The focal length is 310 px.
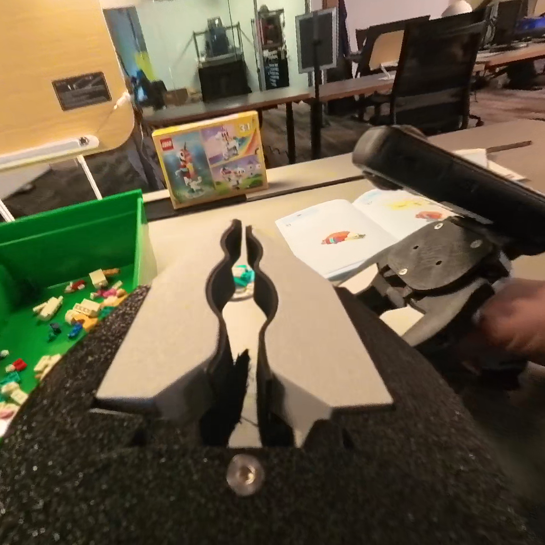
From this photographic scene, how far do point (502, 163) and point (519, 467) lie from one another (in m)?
0.544

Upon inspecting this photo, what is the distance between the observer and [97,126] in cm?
41.7

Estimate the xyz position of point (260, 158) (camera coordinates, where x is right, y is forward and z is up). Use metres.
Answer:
(-0.029, 0.581, 0.219)

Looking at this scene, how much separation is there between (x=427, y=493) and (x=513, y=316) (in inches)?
6.66

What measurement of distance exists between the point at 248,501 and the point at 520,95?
5.832m

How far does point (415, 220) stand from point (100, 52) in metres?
0.488

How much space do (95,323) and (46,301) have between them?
0.391 feet

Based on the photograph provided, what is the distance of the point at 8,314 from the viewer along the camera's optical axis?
0.356 metres

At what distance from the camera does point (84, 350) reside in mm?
71

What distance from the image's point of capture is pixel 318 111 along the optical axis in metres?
2.462

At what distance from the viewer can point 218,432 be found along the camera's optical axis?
0.746 ft

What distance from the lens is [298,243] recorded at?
1.401 feet

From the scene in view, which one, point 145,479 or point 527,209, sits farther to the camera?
point 527,209

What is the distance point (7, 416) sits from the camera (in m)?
0.241

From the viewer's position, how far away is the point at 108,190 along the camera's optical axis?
10.894 feet

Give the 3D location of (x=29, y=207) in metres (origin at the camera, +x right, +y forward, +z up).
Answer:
(-2.742, 3.157, 0.734)

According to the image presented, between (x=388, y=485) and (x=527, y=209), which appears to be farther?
(x=527, y=209)

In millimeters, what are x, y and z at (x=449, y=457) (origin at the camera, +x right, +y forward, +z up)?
(31, 61, -33)

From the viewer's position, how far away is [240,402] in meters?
0.247

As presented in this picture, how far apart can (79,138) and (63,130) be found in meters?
0.034
